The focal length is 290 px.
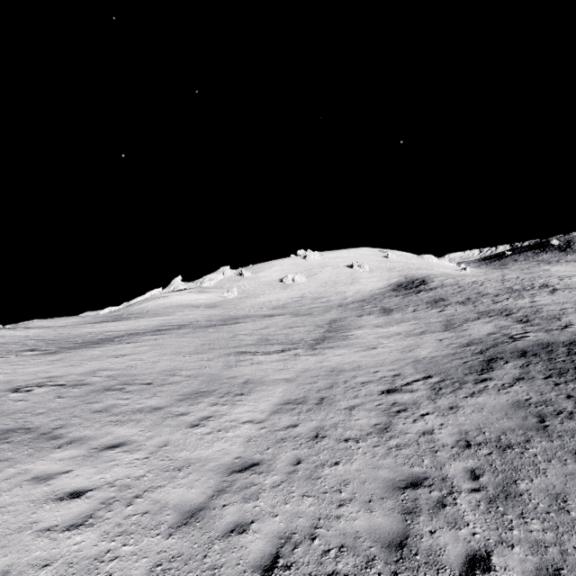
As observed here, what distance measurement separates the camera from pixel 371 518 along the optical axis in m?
5.60

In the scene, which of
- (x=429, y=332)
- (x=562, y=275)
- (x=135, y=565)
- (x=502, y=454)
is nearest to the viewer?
(x=135, y=565)

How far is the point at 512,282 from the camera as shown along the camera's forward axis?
43000 millimetres

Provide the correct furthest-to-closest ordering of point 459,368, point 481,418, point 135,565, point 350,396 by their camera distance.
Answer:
point 459,368 → point 350,396 → point 481,418 → point 135,565

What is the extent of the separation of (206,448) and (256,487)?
2.40 meters

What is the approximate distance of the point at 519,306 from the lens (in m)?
26.4

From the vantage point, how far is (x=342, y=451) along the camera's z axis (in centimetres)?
793

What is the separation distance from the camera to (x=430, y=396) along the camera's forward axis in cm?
1099

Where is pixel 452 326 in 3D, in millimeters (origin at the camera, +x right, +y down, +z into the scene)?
(13099, 3051, 22969)

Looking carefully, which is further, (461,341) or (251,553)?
(461,341)

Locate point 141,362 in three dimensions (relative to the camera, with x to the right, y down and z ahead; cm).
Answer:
(-889, 452, 1752)

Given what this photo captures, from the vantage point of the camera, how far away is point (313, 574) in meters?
4.61

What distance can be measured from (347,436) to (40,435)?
32.3 feet

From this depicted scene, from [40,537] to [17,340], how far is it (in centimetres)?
3005

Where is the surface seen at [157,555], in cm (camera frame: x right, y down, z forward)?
(-236, 482, 519)

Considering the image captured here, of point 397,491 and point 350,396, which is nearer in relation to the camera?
point 397,491

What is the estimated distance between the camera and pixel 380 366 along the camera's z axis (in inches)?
597

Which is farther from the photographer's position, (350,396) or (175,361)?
(175,361)

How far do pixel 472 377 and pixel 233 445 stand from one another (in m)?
10.2

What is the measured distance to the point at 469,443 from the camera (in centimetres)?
777

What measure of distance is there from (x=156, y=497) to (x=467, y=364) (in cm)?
1390

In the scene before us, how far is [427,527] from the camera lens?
528cm

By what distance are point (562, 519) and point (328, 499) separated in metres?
4.20
